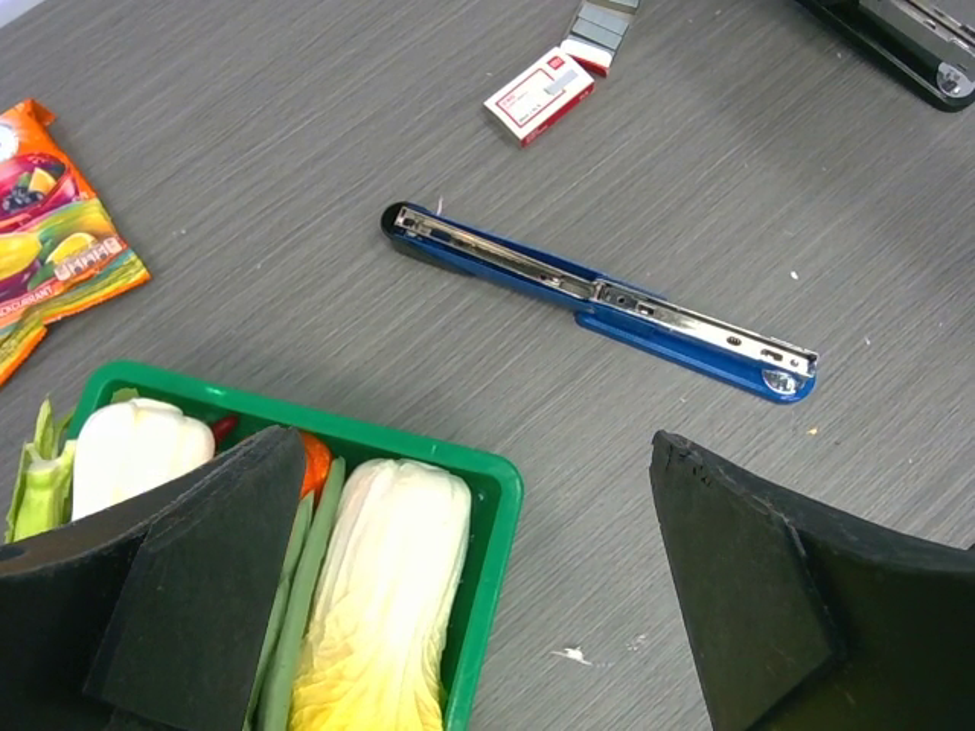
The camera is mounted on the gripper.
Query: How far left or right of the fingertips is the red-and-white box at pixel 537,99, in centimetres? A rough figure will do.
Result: Right by 4 centimetres
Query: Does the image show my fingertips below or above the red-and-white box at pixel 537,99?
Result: Below
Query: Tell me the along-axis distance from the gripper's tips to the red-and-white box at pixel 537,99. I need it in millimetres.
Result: About 320 millimetres
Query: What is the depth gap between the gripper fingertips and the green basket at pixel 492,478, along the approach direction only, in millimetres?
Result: About 73 millimetres
